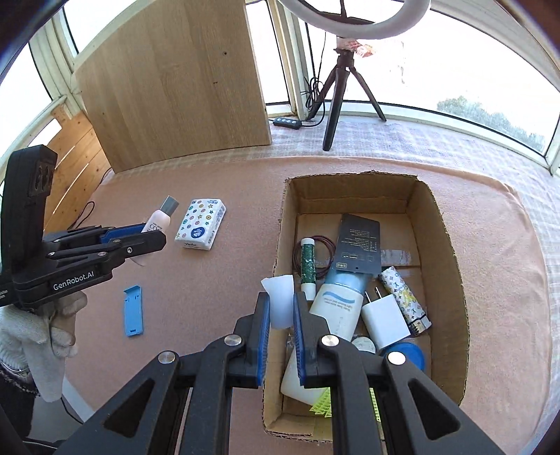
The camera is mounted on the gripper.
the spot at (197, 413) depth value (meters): 0.040
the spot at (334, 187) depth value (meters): 0.247
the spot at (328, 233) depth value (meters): 0.263
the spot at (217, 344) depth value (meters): 0.071
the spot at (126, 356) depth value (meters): 0.223
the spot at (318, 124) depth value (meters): 0.399
